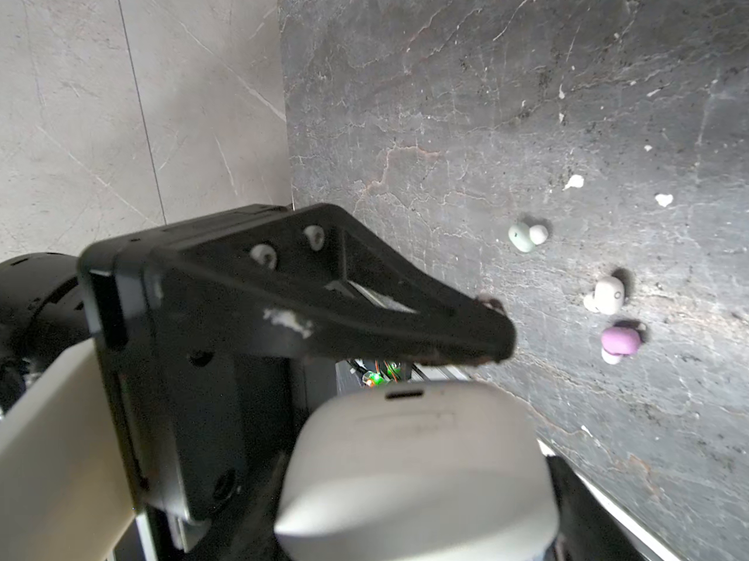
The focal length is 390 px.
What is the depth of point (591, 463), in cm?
28.3
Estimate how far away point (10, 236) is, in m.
0.516
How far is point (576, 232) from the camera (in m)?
0.254
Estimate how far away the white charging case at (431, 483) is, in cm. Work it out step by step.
Actual size ≈ 5.3 cm
Endpoints: (282, 487), (550, 480)
Apparent size = √((550 - 282)² + (487 - 480)²) = 268 px
Depth = focal length × actual size / apparent size = 390 × 5.3 / 268 = 7.7 cm
